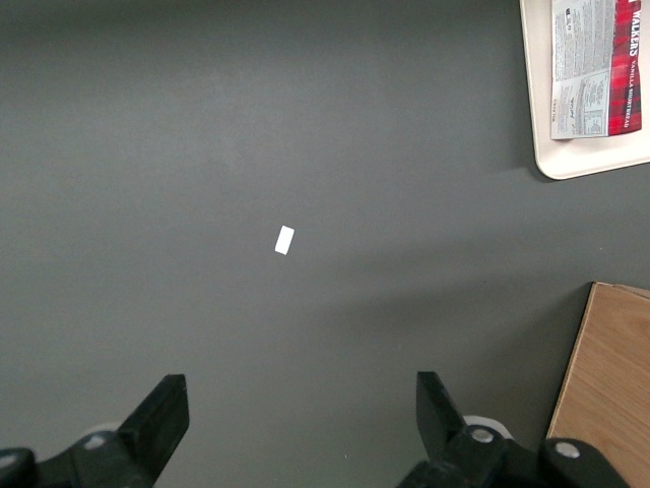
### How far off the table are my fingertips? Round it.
0.39m

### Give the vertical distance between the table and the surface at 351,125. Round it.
0.00m

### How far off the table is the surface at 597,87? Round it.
0.08m

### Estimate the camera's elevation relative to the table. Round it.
0.54m

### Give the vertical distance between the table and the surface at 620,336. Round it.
0.07m

